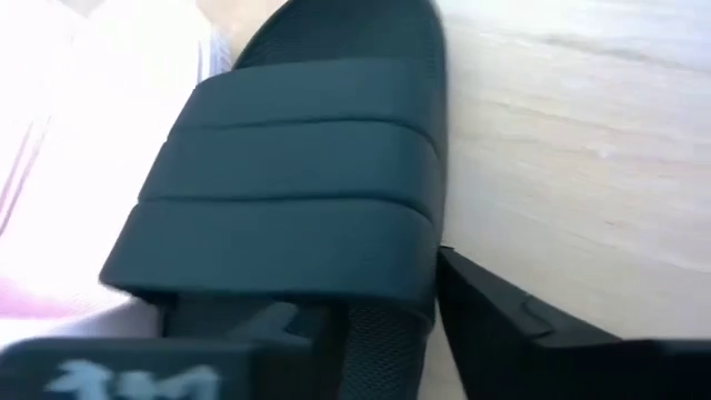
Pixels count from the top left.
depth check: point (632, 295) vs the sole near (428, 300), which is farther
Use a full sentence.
Between point (632, 295) and the sole near (428, 300), the greater distance from the camera belongs to point (632, 295).

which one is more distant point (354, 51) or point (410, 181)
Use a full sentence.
Of point (354, 51) and point (410, 181), the more remote from the camera is point (354, 51).

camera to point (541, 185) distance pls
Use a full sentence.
Relative to the camera, point (541, 185) sits at a depth of 12.4 centimetres.

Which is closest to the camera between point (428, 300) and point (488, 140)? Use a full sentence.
Point (428, 300) and point (488, 140) differ in depth, and the closer of them is point (428, 300).

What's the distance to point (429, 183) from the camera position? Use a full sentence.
In this image, the depth of point (429, 183) is roughly 10.3 centimetres.

